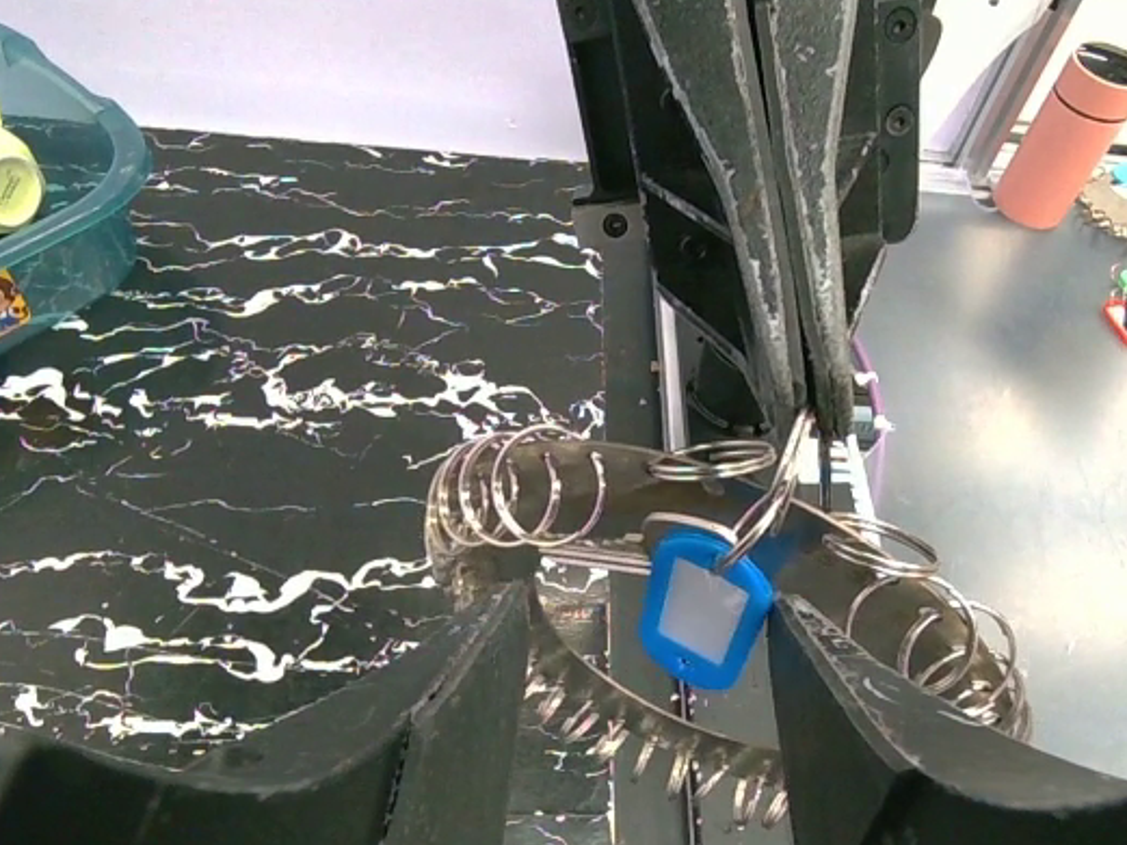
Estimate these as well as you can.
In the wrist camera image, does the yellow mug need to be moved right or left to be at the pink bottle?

right

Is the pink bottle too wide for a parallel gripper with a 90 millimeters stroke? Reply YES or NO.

NO

